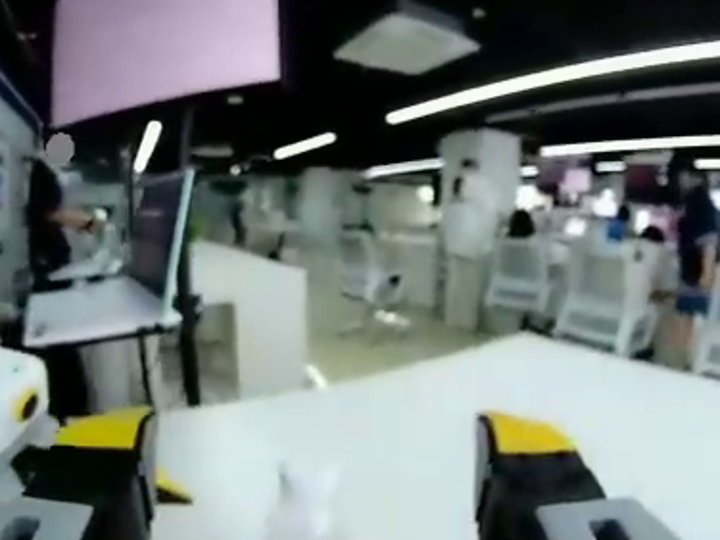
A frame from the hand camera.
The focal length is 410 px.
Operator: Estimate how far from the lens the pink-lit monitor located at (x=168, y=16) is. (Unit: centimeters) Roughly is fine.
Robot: 55 centimeters.
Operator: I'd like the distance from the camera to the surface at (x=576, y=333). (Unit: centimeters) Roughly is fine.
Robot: 228 centimeters.
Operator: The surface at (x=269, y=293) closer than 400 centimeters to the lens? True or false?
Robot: True.
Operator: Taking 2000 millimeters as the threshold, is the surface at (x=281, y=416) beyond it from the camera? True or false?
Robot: False.
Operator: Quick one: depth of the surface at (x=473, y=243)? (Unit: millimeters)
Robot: 3378 millimeters.
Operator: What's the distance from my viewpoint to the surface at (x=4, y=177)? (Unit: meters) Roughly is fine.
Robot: 2.73 meters.
